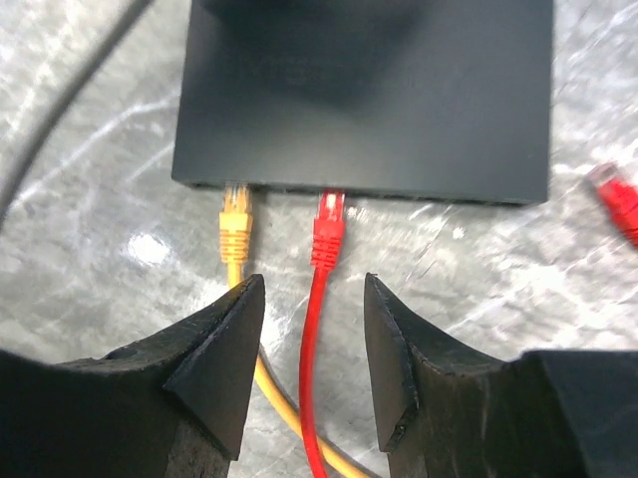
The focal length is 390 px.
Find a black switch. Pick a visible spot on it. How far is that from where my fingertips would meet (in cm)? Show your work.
Where the fingertips would meet: pixel (312, 285), depth ≈ 14.9 cm
Black switch: pixel (369, 90), depth ≈ 16.6 cm
Ahead = object depth - fingertip depth = 16.6 - 14.9 = 1.7 cm
Right of the fingertips ≈ 2.3 cm
Down from the fingertips ≈ -8.1 cm
Distance = sqrt(ahead^2 + right^2 + down^2) = sqrt(1.7^2 + 2.3^2 + (-8.1)^2) = 8.6 cm
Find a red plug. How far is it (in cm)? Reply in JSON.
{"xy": [329, 224], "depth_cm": 17.3}
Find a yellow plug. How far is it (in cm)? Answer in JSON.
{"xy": [234, 214], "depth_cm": 17.6}
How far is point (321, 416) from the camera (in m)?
0.18
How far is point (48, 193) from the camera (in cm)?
20.2
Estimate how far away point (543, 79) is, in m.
0.16
